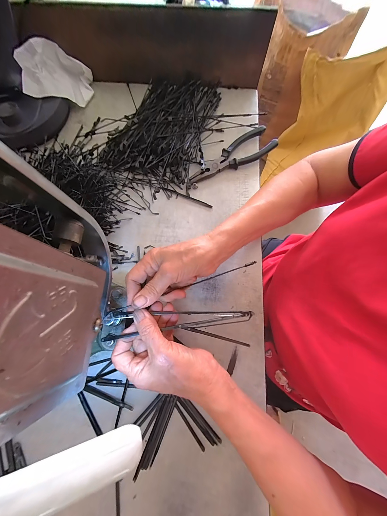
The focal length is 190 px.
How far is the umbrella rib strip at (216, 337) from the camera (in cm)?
24.2
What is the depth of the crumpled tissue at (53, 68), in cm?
37.8
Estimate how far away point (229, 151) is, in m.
0.346
